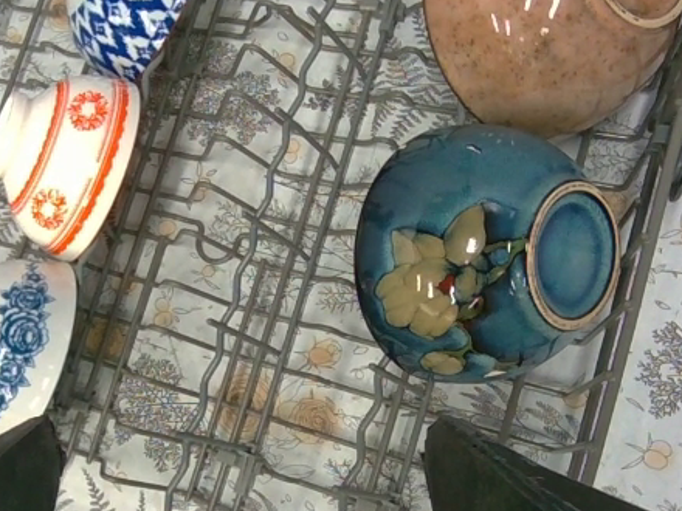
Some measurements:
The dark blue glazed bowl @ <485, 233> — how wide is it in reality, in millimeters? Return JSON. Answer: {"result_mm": 112}
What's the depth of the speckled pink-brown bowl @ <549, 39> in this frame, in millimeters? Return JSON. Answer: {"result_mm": 285}
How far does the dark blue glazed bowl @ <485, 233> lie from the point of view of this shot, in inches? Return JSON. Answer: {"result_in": 10.3}
